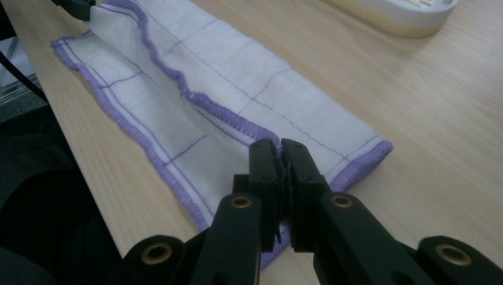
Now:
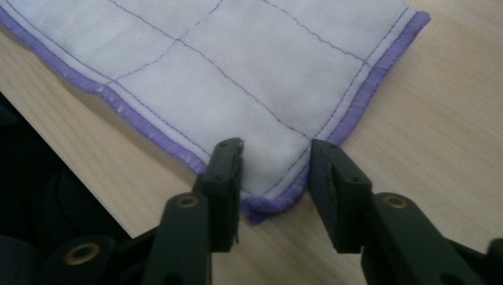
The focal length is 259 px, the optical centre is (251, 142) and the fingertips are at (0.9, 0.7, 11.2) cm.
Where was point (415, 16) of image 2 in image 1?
[382, 142]
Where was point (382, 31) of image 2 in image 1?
[359, 143]
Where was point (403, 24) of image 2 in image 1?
[374, 144]
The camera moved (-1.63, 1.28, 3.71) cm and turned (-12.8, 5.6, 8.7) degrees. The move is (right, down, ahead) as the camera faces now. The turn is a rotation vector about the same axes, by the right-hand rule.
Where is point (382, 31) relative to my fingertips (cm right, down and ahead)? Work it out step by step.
Match in image 1: (359, 143)
Lens distortion: small
With the camera's turn undone = (359, 143) rotated by (12.8, -5.6, -8.7) degrees = (328, 71)
Disparity in x = 328 - 382 = -54 px
Pixels from centre = 328 - 251 = 77 px
Depth = (focal length * move right - pixels from centre * move ahead) / disparity = (259 * (-1.63) - 77 * 3.71) / (-54) = (-422.17 - 285.67) / (-54) = -707.84 / (-54) = 13.1 cm
Right of the camera = (x - centre x) * depth / focal length = (382 - 251) * 13.1 / 259 = 6.6 cm
Down from the camera = (y - centre y) * depth / focal length = (31 - 142) * 13.1 / 259 = -5.6 cm
From the fingertips = (right, down, depth) - fingertips = (6.6, -5.6, 13.1) - (0.9, 0.7, 11.2) = (5.7, -6.3, 1.9) cm
If I closed now, would that point be between the fingertips? no
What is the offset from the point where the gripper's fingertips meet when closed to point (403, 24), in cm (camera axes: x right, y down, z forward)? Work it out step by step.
Match in image 1: (374, 144)
Lens distortion: small
With the camera's turn undone = (374, 144) rotated by (12.8, -5.6, -8.7) degrees = (342, 70)
Disparity in x = 342 - 403 = -61 px
Pixels from centre = 342 - 251 = 91 px
Depth = (focal length * move right - pixels from centre * move ahead) / disparity = (259 * (-1.63) - 91 * 3.71) / (-61) = (-422.17 - 337.61) / (-61) = -759.78 / (-61) = 12.5 cm
Right of the camera: about 7.5 cm
Down from the camera: about -5.8 cm
From the fingertips = (right, down, depth) - fingertips = (7.5, -5.8, 12.5) - (0.9, 0.7, 11.2) = (6.6, -6.5, 1.3) cm
If I closed now, would that point be between the fingertips? no
